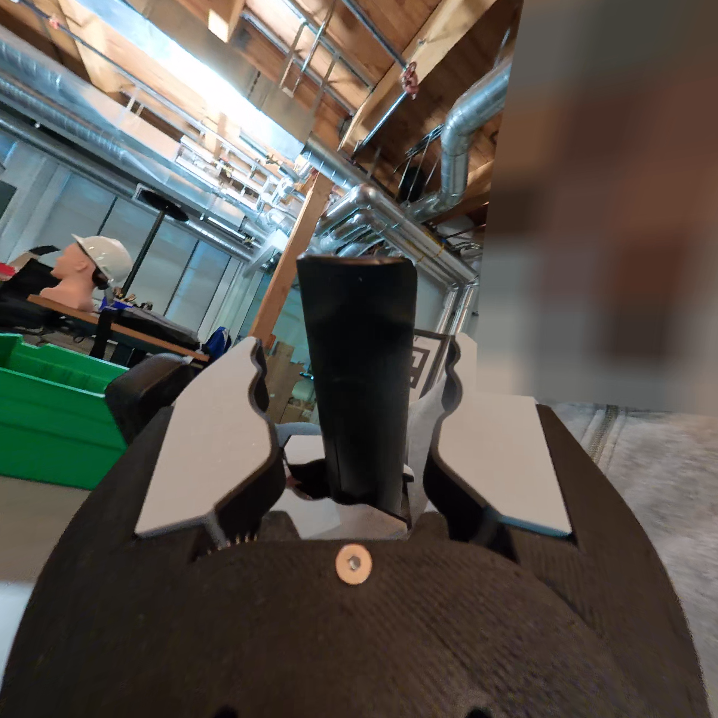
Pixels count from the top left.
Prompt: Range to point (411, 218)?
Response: 275.0 cm.

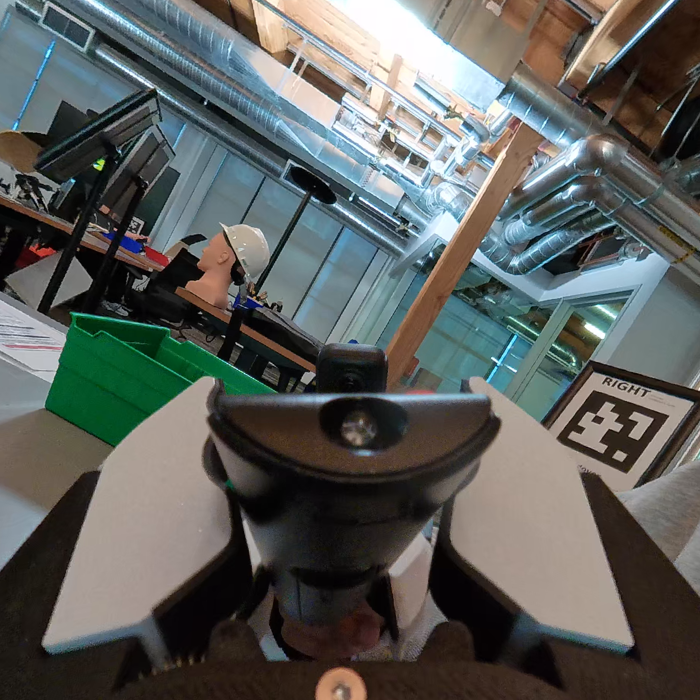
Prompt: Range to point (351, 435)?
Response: 6.6 cm.

